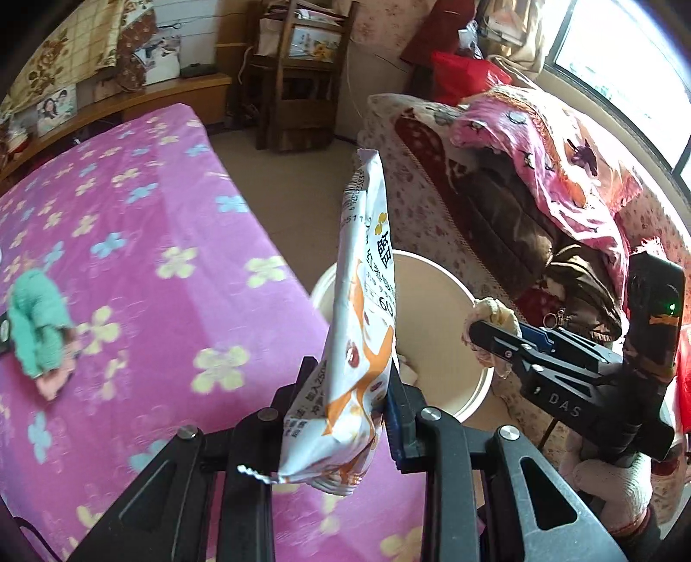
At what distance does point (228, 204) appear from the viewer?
0.249m

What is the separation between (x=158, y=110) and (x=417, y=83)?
1279 millimetres

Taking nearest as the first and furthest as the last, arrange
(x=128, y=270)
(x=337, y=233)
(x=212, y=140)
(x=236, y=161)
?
(x=128, y=270) → (x=337, y=233) → (x=236, y=161) → (x=212, y=140)

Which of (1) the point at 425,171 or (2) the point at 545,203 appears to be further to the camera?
(1) the point at 425,171

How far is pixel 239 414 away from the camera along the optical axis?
0.145m

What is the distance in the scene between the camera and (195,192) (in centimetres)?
25.1

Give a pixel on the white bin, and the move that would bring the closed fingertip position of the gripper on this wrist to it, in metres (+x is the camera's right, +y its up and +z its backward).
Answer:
[436, 329], offset (0.159, -0.021, -0.307)

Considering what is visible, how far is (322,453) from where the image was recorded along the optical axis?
6.3 cm

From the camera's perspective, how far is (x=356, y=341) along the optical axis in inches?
3.22

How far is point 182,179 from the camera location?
0.260 m

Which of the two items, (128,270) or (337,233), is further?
(337,233)

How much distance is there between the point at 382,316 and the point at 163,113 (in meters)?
0.642

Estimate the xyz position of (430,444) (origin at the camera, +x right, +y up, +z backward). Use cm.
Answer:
(2.5, -4.4, -6.8)

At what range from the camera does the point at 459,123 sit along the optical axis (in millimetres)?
440

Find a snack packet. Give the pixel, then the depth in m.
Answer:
(363,346), 0.085 m

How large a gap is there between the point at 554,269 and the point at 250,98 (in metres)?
1.623

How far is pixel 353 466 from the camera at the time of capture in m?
0.085

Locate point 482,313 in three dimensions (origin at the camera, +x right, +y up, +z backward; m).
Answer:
(0.096, -0.011, -0.168)

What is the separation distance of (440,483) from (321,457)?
3.3 centimetres
